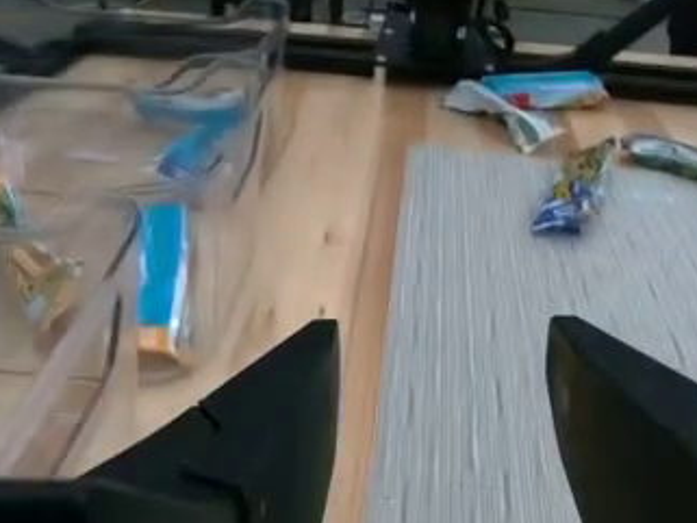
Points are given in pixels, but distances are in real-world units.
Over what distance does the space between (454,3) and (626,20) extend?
0.172 metres

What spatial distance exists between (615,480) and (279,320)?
299 millimetres

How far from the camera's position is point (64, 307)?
1.162 ft

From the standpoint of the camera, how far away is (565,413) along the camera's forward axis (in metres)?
0.096

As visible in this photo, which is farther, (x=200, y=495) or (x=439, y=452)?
(x=439, y=452)

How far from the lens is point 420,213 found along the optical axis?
473mm

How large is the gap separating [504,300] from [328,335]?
30.9 cm

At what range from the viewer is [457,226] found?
0.461 m

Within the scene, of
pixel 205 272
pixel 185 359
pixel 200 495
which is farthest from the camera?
pixel 205 272

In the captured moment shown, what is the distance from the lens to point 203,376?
33.4 cm

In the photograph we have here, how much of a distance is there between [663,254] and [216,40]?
1.669 ft

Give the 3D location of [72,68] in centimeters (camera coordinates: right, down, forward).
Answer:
(-26.9, -18.9, 69.2)

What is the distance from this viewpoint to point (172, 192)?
0.428 metres

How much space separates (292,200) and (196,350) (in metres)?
0.167

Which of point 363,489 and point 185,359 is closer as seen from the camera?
point 363,489

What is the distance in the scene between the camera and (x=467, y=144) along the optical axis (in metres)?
0.577

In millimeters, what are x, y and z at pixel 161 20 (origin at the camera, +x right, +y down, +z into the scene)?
(-201, -261, 758)

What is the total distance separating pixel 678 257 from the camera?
43.8cm

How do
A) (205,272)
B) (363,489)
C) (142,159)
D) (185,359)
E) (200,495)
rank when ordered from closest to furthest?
(200,495) < (363,489) < (185,359) < (205,272) < (142,159)

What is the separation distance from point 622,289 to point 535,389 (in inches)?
4.32

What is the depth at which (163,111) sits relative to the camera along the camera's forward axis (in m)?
0.552

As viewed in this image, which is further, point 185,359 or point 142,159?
point 142,159

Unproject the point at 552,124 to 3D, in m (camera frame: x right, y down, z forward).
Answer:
(0.186, -0.125, 0.626)
